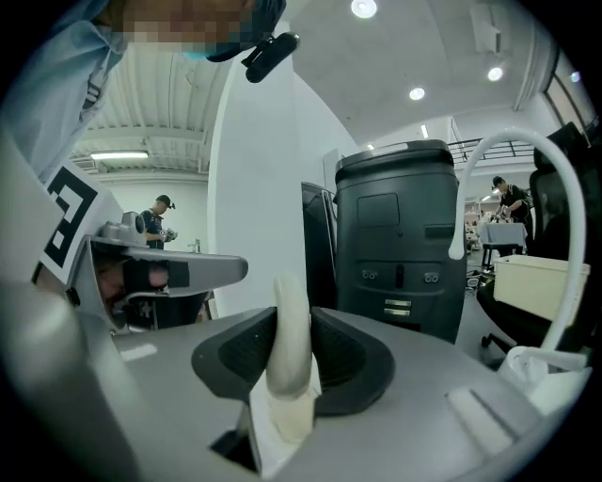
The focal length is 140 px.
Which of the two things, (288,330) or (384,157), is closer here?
(288,330)

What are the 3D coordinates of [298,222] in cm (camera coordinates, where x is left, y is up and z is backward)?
(0.3, 4.4, -39.4)

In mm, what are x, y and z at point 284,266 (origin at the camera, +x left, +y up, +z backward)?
(39, -73, -360)

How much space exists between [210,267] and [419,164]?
63.1 centimetres

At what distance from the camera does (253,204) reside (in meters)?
0.307

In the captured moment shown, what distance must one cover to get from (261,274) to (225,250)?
0.097 m

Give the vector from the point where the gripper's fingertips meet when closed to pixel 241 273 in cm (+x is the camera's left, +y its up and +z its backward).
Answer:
(4.8, 2.0, -2.0)

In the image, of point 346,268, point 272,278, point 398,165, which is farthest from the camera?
point 346,268

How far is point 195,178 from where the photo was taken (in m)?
2.856

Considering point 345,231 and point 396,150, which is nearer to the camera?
point 396,150

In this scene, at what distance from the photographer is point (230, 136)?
0.873ft

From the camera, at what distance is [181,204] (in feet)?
9.292

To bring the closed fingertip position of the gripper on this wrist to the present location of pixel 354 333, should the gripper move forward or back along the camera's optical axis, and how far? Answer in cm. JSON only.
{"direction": "back", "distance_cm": 4.3}

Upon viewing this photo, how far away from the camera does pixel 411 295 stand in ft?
1.341

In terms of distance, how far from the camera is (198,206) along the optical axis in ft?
10.080

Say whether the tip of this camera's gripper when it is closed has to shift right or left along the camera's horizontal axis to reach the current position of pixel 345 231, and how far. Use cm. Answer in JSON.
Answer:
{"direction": "right", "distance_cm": 20.1}

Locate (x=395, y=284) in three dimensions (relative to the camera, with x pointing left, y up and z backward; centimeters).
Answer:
(-34.7, -16.8, -44.5)

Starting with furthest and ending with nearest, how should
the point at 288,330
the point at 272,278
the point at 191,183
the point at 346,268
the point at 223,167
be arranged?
1. the point at 191,183
2. the point at 346,268
3. the point at 272,278
4. the point at 223,167
5. the point at 288,330

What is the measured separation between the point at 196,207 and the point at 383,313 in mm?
4028

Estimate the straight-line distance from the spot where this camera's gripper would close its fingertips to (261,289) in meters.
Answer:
0.235

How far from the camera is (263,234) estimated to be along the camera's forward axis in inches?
12.73

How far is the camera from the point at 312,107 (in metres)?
1.843

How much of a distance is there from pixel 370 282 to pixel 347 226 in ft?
0.802

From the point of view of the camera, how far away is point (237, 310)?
26.5 centimetres

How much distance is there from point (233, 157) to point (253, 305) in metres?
0.335

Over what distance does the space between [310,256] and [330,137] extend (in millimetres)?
2205

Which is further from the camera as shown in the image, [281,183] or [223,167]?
[281,183]
